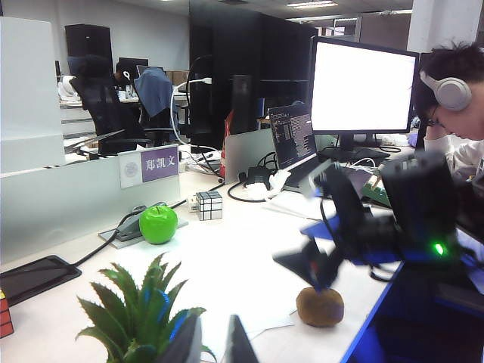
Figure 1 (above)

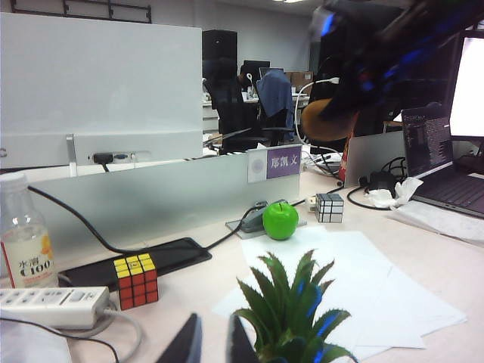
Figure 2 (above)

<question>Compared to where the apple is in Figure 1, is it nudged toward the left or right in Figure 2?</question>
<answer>right</answer>
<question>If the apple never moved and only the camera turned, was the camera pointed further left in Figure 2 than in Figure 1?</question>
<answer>yes</answer>
